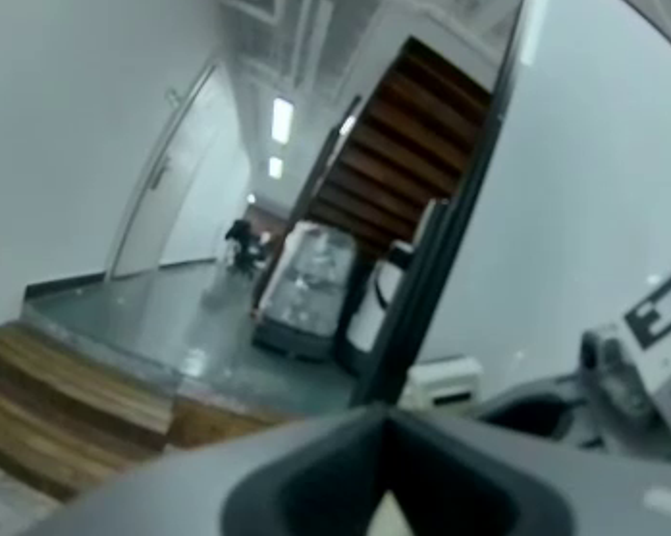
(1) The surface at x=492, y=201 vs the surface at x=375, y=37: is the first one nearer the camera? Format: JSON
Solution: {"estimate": true}
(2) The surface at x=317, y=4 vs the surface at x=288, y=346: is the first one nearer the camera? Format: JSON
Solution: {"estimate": true}
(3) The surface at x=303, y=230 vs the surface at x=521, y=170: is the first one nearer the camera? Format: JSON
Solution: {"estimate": false}
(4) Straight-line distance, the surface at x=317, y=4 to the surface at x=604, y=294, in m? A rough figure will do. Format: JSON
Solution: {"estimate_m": 2.3}
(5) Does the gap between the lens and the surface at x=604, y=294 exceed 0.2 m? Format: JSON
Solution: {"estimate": true}
